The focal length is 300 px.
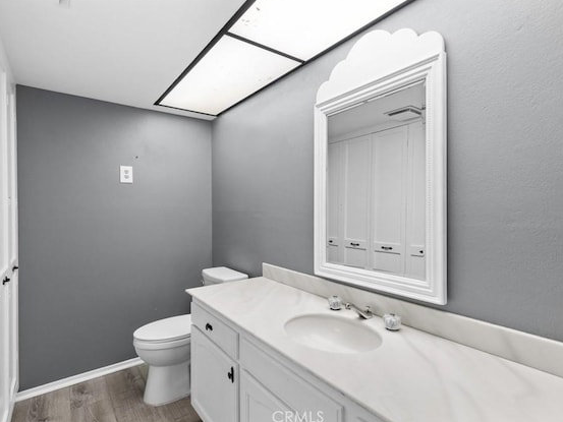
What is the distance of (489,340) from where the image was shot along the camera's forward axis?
1.02 metres

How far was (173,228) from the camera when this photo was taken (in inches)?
109

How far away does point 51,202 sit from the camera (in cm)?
224

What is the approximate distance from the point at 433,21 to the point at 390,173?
0.61 meters

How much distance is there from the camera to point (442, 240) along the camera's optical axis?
1147 mm

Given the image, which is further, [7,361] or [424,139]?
[7,361]

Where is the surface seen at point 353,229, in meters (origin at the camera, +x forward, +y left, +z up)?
(1.54, -0.36, -0.09)

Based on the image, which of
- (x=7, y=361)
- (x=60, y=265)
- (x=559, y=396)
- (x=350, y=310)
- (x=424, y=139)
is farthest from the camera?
(x=60, y=265)

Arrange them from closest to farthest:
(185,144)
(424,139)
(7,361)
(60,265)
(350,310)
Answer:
(424,139), (350,310), (7,361), (60,265), (185,144)

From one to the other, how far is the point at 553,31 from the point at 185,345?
2383mm

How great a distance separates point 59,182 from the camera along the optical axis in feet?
7.47

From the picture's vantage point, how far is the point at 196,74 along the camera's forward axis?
201 cm

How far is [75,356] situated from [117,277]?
2.11 ft

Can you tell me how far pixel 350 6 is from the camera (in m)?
1.32

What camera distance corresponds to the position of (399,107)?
1.31 m

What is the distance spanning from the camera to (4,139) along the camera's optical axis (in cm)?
168

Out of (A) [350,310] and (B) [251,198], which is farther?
(B) [251,198]

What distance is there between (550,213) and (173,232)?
8.47 ft

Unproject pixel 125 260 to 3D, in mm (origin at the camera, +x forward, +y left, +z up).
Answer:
(2542, 1308, -418)

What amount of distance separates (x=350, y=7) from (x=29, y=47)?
1.72 meters

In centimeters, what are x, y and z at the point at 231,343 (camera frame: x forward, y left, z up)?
(143, 23, -62)

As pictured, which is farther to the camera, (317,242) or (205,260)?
(205,260)

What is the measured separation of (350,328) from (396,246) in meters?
0.42
